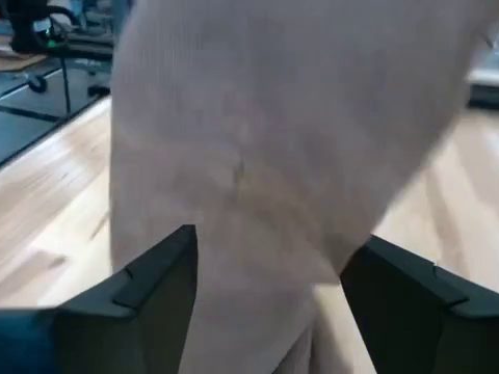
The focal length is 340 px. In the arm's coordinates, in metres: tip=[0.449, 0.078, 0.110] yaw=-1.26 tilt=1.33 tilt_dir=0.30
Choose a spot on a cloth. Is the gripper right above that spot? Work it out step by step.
Cloth: at (289, 99)
Spot straight below the gripper: (268, 241)
Error right in the picture ≈ 0.001 m
Error up in the picture ≈ 0.001 m
Picture right, in the arm's axes = (cos(yaw), sin(yaw)) = (cos(-1.26), sin(-1.26)) = (0.306, -0.952)
Picture up, in the arm's axes = (-sin(yaw), cos(yaw)) = (0.952, 0.306)
Move = error right * picture right + error up * picture up = 0.001 * (0.306, -0.952) + 0.001 * (0.952, 0.306) = (0.001, -0.001) m
Target = tip + move = (0.449, 0.078) + (0.001, -0.001) = (0.450, 0.077) m
Distance to move = sqrt(0.001^2 + (-0.001)^2) = 0.001 m
Lined up (within 0.02 m)? 0.001 < 0.02, so yes
